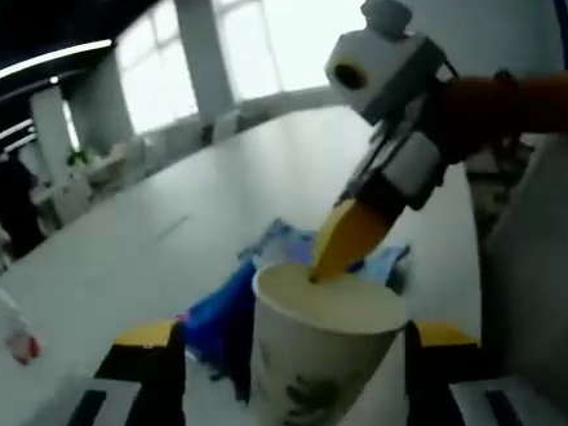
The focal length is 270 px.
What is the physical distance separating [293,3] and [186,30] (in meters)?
1.440

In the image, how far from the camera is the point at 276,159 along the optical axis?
0.868 metres

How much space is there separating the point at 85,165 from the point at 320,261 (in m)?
3.467

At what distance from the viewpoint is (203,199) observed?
67.8cm

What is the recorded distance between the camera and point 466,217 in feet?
1.145

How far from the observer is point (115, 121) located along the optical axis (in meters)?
4.143

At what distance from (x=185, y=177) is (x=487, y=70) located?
2.243 m

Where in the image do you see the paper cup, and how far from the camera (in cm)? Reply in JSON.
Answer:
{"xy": [323, 344], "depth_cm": 8.1}

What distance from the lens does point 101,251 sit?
0.537 m

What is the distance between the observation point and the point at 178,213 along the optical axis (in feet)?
2.056

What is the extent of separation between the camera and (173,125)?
2.342 m

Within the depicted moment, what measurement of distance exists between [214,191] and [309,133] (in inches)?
23.46

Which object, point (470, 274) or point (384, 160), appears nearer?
point (384, 160)

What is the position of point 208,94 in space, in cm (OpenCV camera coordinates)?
(-90.5, -139.5, 295.7)

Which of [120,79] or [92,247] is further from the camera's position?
[120,79]

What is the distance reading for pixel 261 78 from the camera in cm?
259.2

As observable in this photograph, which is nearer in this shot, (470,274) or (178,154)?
(470,274)

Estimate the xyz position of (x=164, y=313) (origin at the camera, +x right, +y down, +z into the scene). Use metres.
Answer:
(-0.157, 0.132, 0.319)
